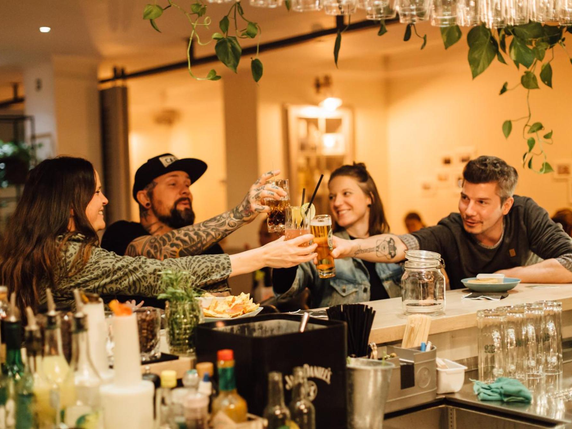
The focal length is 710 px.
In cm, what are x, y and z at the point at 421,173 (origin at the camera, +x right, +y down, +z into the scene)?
(169, -51, 896)

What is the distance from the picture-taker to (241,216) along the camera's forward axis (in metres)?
3.04

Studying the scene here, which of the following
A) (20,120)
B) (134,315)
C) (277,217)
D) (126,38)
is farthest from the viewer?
(20,120)

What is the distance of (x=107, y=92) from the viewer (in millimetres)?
8071

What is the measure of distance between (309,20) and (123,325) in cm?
527

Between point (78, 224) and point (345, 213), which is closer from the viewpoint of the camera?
point (78, 224)

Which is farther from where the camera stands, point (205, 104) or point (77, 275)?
point (205, 104)

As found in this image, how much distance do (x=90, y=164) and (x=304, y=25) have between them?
4.40 metres

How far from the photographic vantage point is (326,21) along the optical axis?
6.42 metres

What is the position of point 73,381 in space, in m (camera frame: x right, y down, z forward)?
(-0.46, 0.36, 1.55)

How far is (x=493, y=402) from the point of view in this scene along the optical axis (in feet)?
7.11

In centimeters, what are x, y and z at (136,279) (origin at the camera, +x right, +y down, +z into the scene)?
(-49, 21, 235)

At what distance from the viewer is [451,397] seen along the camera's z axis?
2227 mm

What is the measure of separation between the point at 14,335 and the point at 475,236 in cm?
251

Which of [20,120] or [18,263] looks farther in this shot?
[20,120]

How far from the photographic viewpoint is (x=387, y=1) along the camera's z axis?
2187mm

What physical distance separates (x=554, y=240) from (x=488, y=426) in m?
1.53

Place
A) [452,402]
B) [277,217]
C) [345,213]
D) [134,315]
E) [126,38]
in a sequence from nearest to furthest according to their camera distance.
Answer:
[134,315], [452,402], [277,217], [345,213], [126,38]

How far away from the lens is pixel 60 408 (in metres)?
1.52

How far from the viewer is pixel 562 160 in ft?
24.1

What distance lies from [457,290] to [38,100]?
6.13m

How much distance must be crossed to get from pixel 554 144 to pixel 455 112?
1.48m

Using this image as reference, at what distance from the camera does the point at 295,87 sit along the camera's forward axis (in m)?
8.64
